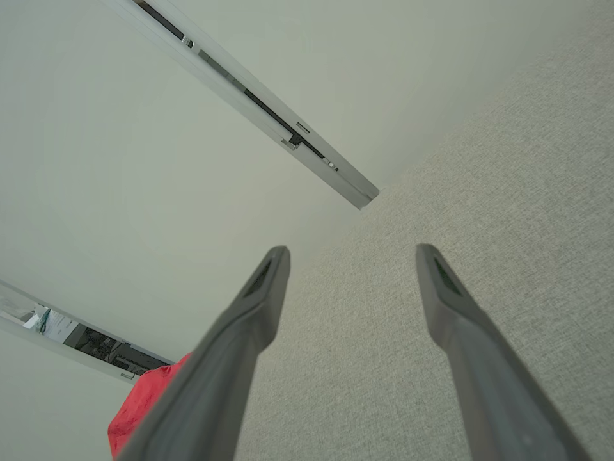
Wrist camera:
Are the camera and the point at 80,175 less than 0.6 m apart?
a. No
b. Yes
a
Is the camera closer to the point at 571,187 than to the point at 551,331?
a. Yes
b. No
b
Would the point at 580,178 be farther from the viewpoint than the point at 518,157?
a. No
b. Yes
a
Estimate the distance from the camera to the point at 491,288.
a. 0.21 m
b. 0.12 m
a
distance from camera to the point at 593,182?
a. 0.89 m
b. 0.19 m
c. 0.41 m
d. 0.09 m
b
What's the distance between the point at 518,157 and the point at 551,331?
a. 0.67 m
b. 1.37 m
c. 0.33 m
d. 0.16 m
d
